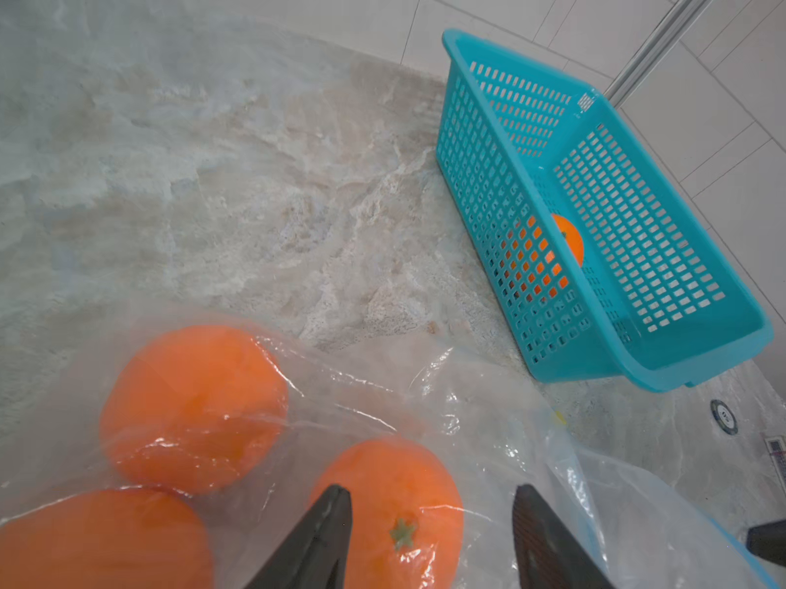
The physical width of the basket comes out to 12.4 inches.
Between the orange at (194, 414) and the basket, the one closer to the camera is the orange.
